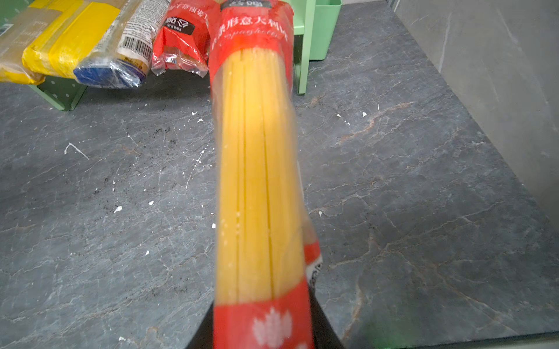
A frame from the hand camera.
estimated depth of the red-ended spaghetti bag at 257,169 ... 7.0 cm
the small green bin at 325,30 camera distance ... 38.2 cm
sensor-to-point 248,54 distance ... 9.9 cm
